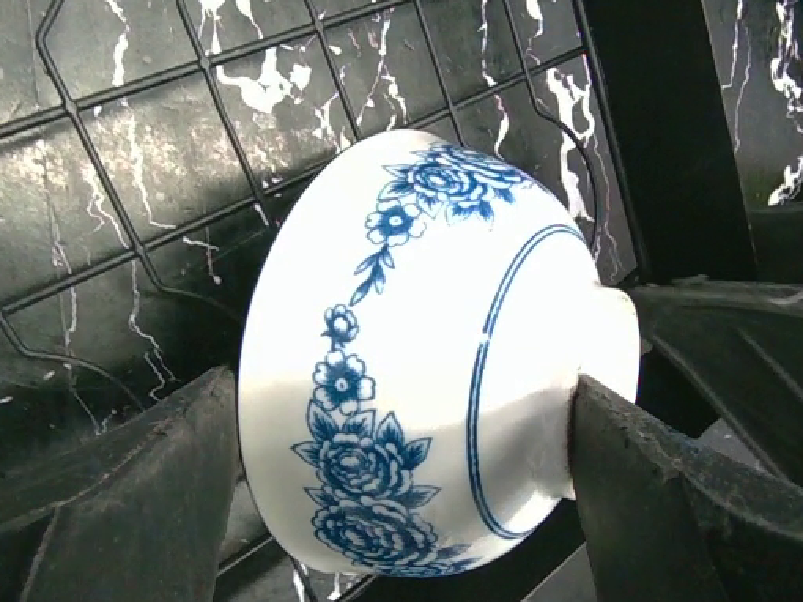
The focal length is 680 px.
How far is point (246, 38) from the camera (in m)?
0.206
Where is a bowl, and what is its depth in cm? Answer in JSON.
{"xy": [433, 315], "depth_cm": 13.0}
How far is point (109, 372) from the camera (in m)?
0.194
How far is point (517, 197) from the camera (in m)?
0.150
